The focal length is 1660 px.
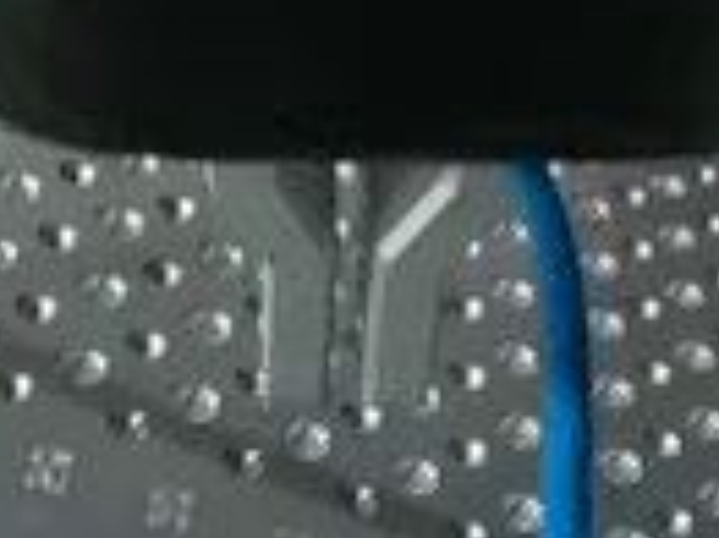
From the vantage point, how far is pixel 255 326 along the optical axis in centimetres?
29.7

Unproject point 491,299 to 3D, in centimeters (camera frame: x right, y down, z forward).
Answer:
(2.6, 0.6, 33.1)

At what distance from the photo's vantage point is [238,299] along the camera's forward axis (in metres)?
0.302

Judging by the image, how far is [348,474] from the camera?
279 mm

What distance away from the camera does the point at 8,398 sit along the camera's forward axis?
0.262 metres

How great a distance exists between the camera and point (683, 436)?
32.2cm

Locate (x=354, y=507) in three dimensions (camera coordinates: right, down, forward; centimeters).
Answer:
(-0.1, 4.0, 27.7)

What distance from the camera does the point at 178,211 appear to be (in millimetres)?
318

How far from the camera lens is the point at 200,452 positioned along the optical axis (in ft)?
0.885

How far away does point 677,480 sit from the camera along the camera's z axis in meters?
0.312

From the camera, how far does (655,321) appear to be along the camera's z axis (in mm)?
348

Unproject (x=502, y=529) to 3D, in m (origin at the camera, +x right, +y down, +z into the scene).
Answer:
(0.024, 0.044, 0.284)
